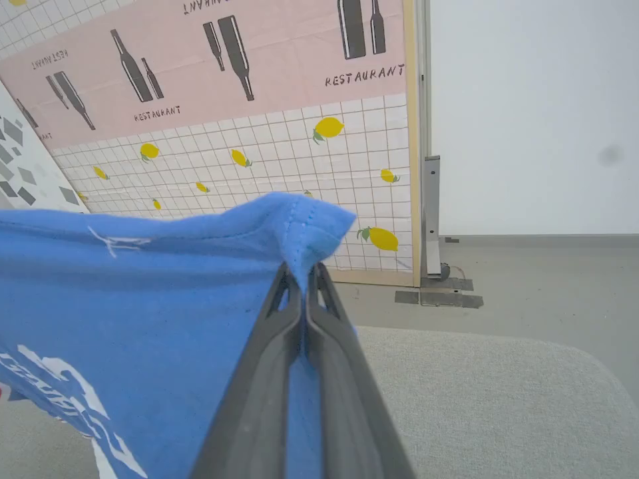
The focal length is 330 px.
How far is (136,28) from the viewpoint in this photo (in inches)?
29.75

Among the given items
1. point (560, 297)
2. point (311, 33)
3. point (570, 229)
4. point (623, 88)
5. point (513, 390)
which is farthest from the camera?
point (570, 229)

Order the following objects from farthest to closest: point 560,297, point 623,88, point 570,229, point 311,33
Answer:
1. point 570,229
2. point 560,297
3. point 623,88
4. point 311,33

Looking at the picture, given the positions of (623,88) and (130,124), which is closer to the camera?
(623,88)

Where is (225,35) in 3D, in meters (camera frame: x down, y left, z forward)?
(-0.468, 0.213, 0.724)

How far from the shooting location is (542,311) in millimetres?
900

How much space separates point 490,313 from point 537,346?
444mm

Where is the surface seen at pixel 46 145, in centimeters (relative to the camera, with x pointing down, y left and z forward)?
(-34.4, 98.9, 108.7)

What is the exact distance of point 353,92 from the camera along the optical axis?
74.3 centimetres

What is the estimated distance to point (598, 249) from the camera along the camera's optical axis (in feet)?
3.346

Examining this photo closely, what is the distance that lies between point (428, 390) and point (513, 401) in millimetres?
103

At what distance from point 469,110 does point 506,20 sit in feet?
0.666

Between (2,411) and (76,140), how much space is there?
0.854 m

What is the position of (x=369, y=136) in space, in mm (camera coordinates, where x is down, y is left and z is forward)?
(-248, -119, 798)

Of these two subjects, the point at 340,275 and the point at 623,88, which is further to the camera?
the point at 340,275

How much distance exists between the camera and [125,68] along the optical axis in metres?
0.828

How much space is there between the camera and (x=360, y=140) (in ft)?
2.648

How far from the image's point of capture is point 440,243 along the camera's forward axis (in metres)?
1.164

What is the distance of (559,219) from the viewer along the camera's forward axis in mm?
1003

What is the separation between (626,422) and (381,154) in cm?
63.4

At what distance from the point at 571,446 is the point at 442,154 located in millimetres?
752

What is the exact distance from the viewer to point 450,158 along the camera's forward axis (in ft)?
3.169
